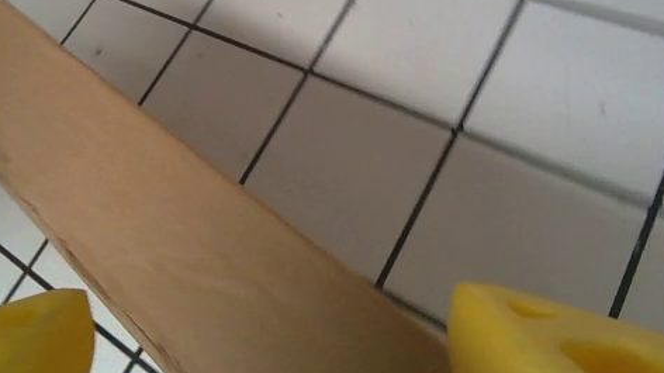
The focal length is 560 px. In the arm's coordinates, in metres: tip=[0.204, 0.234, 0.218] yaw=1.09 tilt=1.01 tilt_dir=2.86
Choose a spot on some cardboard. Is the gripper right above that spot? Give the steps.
Cardboard: pixel (275, 339)
Where the gripper would land: (333, 349)
Offset right in the picture: about -0.015 m
Offset up in the picture: about 0.003 m
Picture right, in the arm's axes = (cos(yaw), sin(yaw)) = (cos(1.09), sin(1.09)) = (0.462, 0.887)
Picture up, in the arm's axes = (-sin(yaw), cos(yaw)) = (-0.887, 0.462)
Move = offset right * picture right + offset up * picture up = -0.015 * (0.462, 0.887) + 0.003 * (-0.887, 0.462) = (-0.010, -0.012) m
Goal = tip + move = (0.204, 0.234) + (-0.010, -0.012) = (0.194, 0.222) m
Length of the move = sqrt((-0.010)^2 + (-0.012)^2) = 0.016 m
Lined up (within 0.02 m)? 0.016 < 0.02, so yes
